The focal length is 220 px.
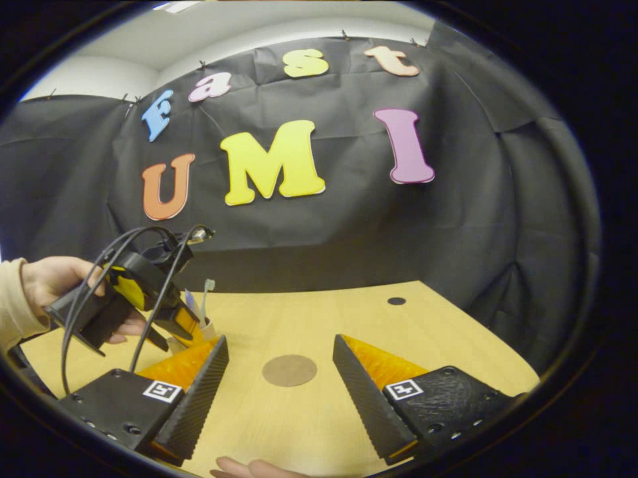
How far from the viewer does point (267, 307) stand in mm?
560

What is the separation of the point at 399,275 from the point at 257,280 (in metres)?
0.472

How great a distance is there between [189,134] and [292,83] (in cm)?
52.3

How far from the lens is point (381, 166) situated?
60.4cm

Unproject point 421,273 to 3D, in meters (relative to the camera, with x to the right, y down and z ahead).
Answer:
(0.349, 0.124, 0.650)

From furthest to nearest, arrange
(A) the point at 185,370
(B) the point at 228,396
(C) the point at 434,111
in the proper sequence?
(C) the point at 434,111 → (B) the point at 228,396 → (A) the point at 185,370

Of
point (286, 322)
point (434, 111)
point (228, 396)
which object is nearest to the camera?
point (228, 396)

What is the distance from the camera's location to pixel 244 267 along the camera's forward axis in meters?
0.680

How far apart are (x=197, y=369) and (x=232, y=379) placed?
0.840ft

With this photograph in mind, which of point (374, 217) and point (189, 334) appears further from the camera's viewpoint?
point (374, 217)

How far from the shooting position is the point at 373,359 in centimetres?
10.3

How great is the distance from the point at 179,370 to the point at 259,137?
0.801m

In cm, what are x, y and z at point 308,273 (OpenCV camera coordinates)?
(-3.1, 12.6, 67.5)

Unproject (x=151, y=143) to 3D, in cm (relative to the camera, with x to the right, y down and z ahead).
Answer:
(-81.9, -58.2, 73.2)

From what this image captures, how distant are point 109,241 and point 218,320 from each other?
0.909 meters

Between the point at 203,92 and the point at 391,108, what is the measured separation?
0.874 meters

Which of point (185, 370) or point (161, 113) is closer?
point (185, 370)

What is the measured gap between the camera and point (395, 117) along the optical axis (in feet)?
1.861

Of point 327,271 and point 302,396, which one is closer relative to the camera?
point 302,396

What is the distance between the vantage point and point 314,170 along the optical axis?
656 mm

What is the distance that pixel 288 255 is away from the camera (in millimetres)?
669

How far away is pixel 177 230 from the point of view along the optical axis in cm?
70.1

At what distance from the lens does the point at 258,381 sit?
256 millimetres
